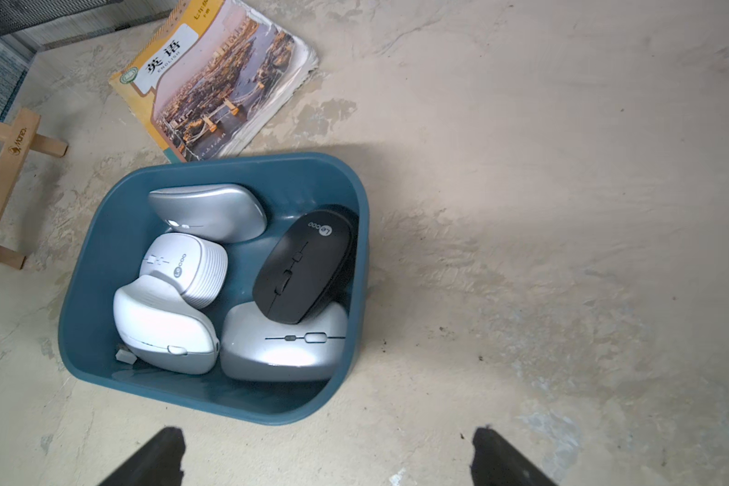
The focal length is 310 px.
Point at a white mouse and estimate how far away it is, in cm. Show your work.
Pixel: (168, 333)
Endpoints: (119, 288), (208, 370)
Apparent size = √((208 - 119)² + (370 - 288)²) = 121 px
True size ≈ 10.0 cm
Distance from the camera = focal length · true size / apparent size = 310 · 10.0 / 121 = 25.6 cm
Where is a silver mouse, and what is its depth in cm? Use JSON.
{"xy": [269, 350], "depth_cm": 22.5}
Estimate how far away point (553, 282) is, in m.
0.206
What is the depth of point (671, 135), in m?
0.208
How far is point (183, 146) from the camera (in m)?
0.345
